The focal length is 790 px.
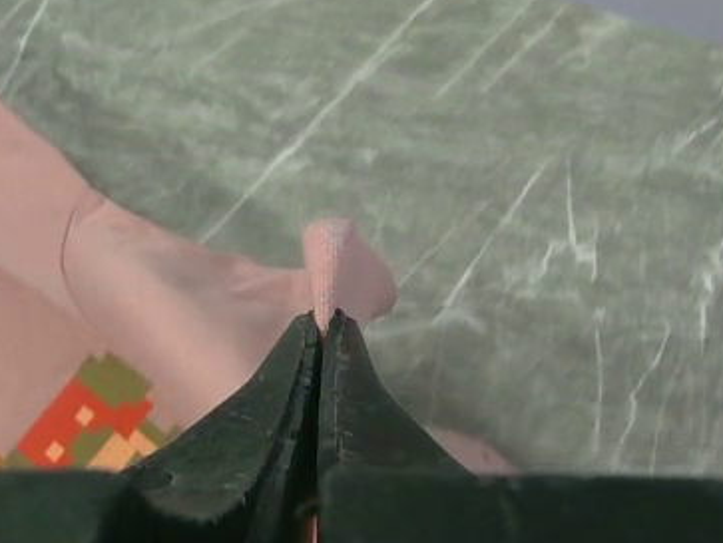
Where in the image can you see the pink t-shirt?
(341,253)

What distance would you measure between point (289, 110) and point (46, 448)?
21.0cm

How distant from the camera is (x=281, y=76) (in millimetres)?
432

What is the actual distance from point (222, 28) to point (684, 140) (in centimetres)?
26.1

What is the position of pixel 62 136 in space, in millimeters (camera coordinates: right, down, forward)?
(-166, -75, 429)

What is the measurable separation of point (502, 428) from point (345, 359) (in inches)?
9.94

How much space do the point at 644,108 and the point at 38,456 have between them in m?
0.35

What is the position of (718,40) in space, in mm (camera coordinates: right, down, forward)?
(191, -124, 416)

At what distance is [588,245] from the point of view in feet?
1.26

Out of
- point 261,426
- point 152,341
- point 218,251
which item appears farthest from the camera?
point 218,251

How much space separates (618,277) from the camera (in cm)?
37.7

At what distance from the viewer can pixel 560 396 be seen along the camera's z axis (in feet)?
1.18

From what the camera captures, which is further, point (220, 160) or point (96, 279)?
point (220, 160)

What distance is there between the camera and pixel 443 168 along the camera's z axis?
1.325 feet

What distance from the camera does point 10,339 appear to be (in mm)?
387

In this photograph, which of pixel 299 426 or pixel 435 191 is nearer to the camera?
pixel 299 426

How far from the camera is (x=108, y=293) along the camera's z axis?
37.3 centimetres

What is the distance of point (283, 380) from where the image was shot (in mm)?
109
